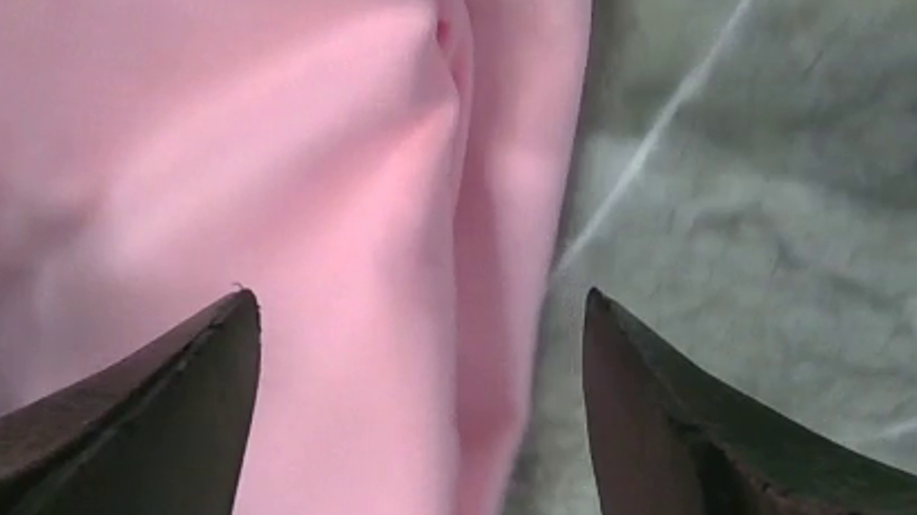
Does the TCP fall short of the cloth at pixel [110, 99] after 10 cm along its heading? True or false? False
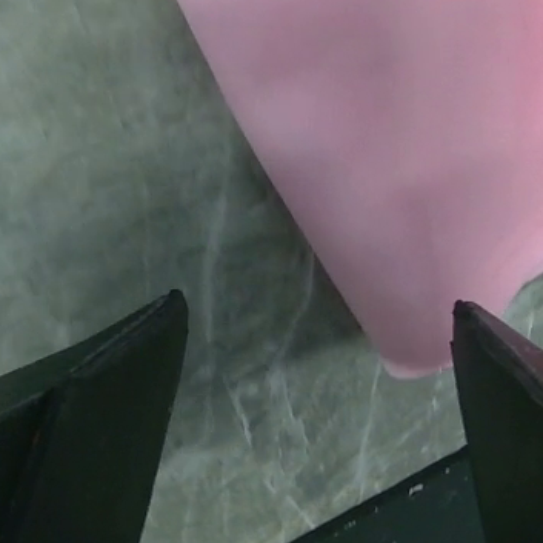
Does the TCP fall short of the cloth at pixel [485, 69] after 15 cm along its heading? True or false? False
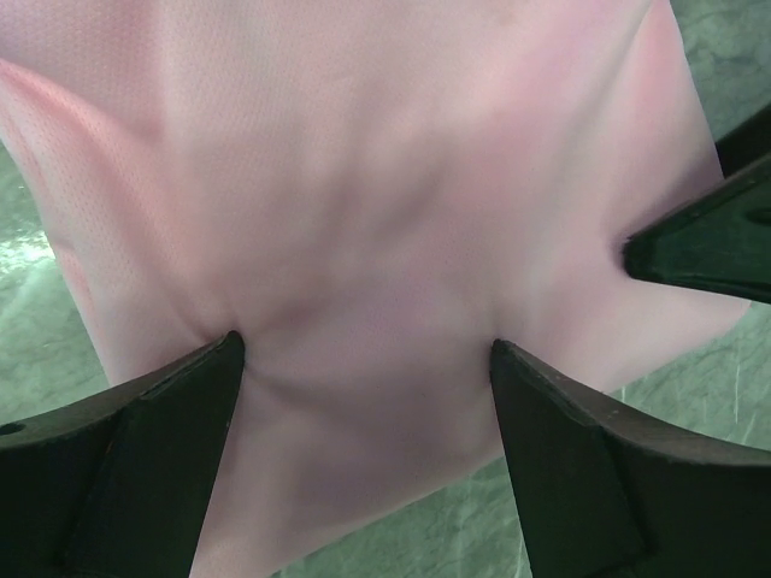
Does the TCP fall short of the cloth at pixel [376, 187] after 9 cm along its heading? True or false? False
